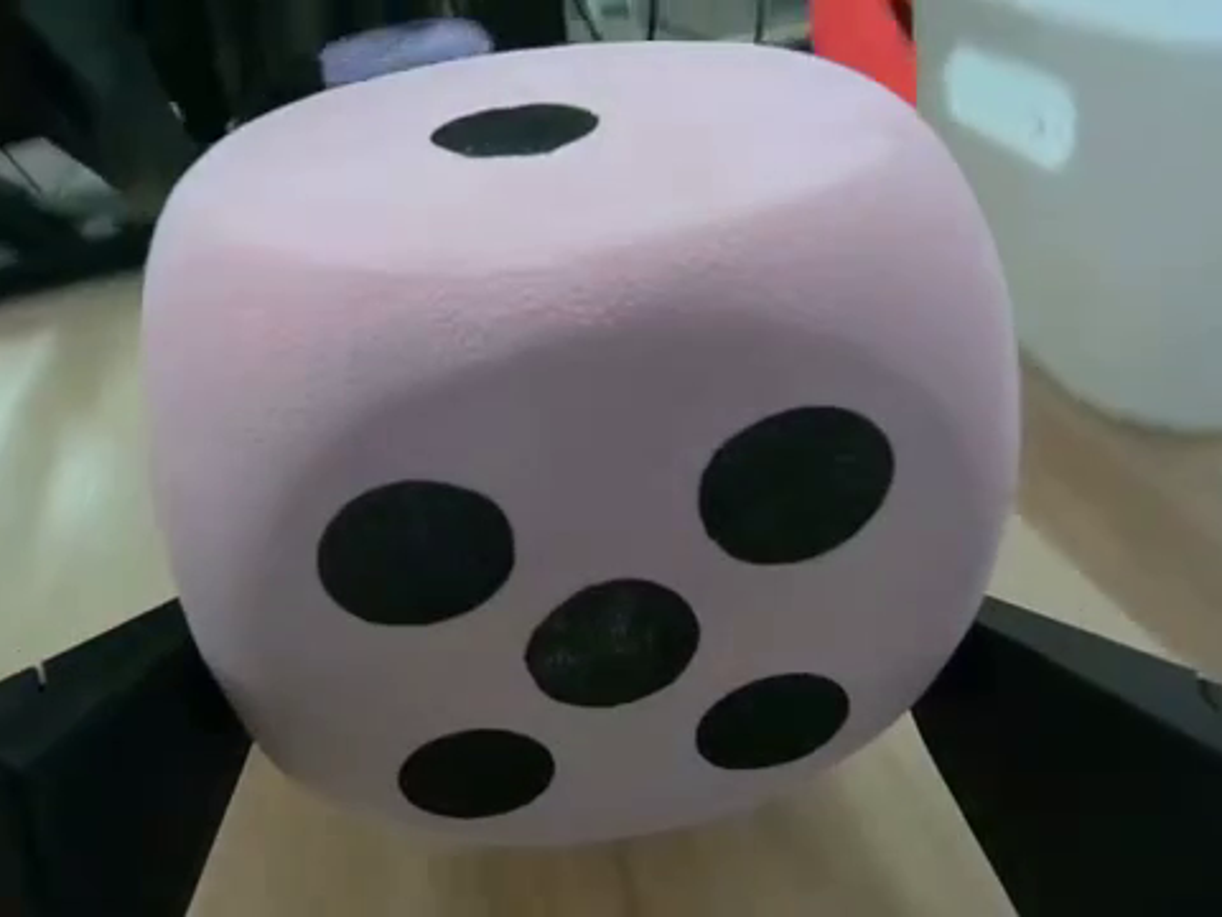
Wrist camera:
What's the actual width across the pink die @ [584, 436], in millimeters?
72 mm

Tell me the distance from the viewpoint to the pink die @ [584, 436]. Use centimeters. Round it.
6 cm

